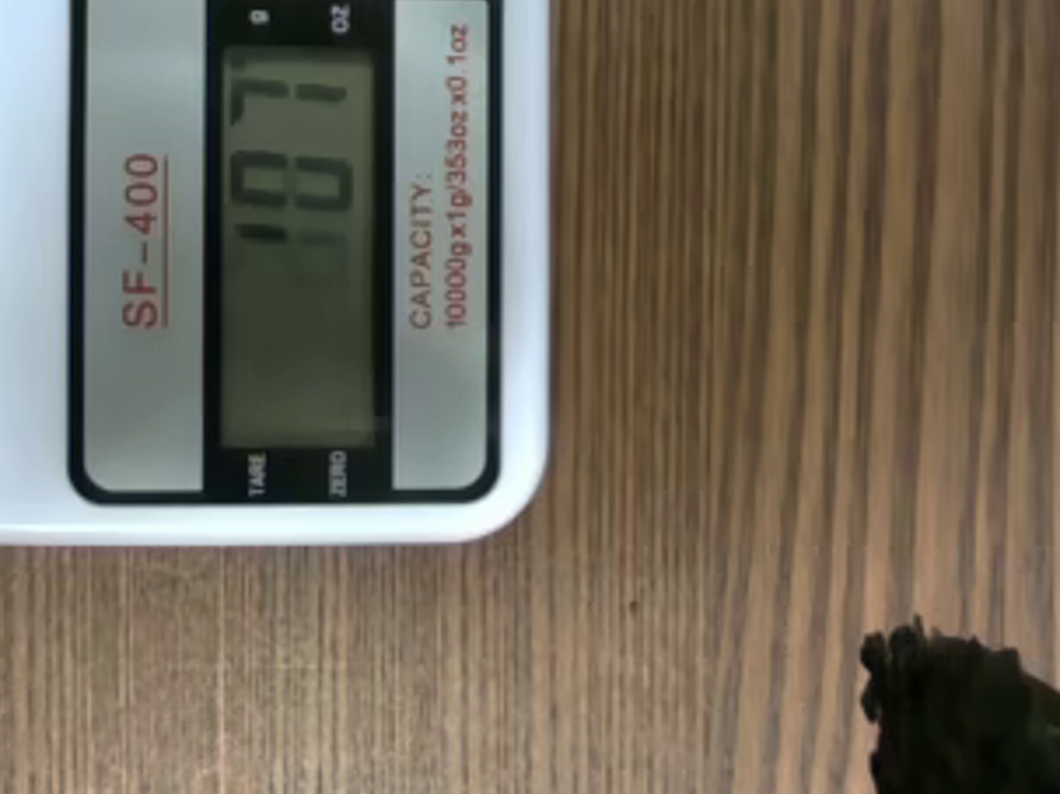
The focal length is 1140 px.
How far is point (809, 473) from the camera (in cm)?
16.3
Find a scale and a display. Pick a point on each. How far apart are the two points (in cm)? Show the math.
Scale: pixel (82, 278), depth ≈ 14.6 cm
Display: pixel (292, 89), depth ≈ 14.7 cm
Difference across the image ≈ 3.6 cm
Depth difference = 14.7 − 14.6 = 0.1 cm
Distance = √(difference across the image² + depth difference²) = √(3.6² + 0.1²) = 3.6 cm
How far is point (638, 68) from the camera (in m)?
0.16
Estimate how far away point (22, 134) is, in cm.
14.5
